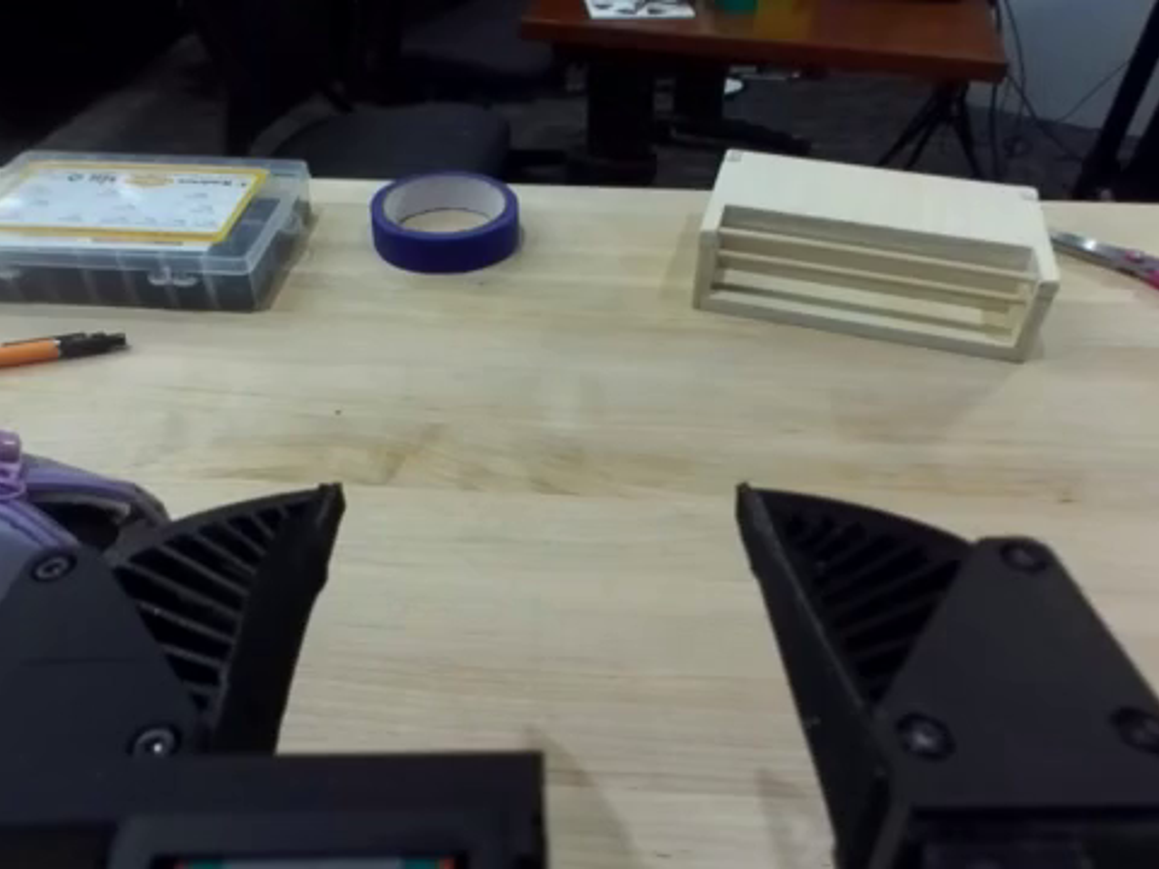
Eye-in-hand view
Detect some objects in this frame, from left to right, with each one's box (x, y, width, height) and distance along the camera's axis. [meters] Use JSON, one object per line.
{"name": "black office chair", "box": [188, 0, 321, 179], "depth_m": 1.585}
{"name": "black office chair", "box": [362, 0, 201, 99], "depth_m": 1.920}
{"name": "blue tape roll", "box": [369, 171, 153, 102], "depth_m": 0.548}
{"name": "brown wooden desk", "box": [522, 0, 485, 181], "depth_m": 1.196}
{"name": "wooden box", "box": [695, 152, 363, 208], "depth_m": 0.492}
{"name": "black tripod", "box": [879, 82, 106, 97], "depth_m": 2.125}

